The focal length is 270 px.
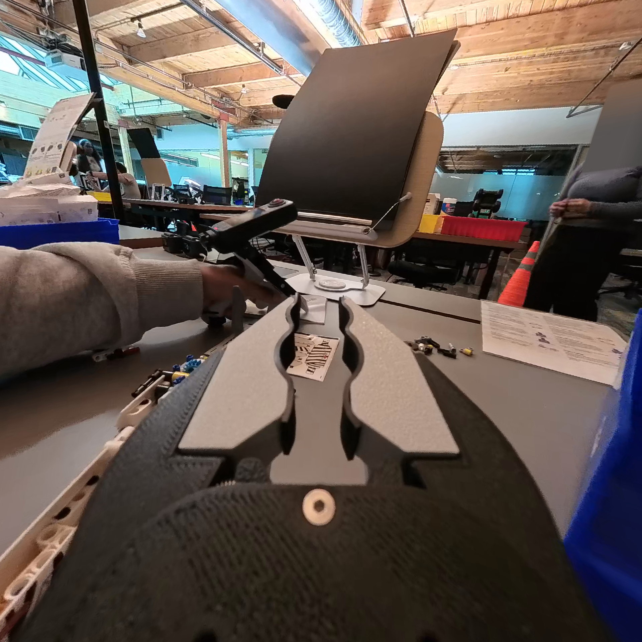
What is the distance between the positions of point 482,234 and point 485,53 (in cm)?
453.1

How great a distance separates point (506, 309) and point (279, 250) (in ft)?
6.133

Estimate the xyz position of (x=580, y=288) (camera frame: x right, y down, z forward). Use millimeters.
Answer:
(1531, -190, 1590)

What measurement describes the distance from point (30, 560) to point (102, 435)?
0.112 meters

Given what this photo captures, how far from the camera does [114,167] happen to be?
145.9 cm

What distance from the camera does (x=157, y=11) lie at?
160.52 inches

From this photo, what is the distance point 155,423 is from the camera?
6.9 centimetres

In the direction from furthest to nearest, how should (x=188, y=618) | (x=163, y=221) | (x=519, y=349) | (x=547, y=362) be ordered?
1. (x=163, y=221)
2. (x=519, y=349)
3. (x=547, y=362)
4. (x=188, y=618)

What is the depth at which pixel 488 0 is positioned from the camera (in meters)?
2.987

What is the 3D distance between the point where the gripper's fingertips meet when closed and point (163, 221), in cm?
365.8

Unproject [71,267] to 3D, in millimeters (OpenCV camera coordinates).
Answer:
(-230, -49, 248)

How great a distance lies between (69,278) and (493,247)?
1.756 metres

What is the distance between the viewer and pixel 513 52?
3.881 meters

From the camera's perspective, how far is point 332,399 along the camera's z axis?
265mm

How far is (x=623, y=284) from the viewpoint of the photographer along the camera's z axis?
4.276m

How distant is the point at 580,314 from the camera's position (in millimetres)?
1673

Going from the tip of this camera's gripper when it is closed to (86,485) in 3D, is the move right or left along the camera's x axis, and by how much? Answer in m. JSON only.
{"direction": "left", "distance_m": 0.113}

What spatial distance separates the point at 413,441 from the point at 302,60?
478.9 centimetres

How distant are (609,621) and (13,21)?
7.727m

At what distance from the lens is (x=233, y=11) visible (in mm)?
2443

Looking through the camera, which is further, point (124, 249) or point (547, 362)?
point (547, 362)

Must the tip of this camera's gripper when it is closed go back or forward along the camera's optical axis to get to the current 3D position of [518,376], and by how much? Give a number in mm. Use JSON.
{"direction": "forward", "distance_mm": 178}

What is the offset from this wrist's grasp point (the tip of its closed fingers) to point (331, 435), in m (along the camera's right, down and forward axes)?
(0.009, 0.110, 0.071)

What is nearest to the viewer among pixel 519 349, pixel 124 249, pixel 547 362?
pixel 124 249

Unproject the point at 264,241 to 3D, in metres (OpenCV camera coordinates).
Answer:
(-0.513, -0.723, 2.451)

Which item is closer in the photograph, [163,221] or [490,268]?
[490,268]

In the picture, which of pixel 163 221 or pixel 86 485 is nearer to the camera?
pixel 86 485
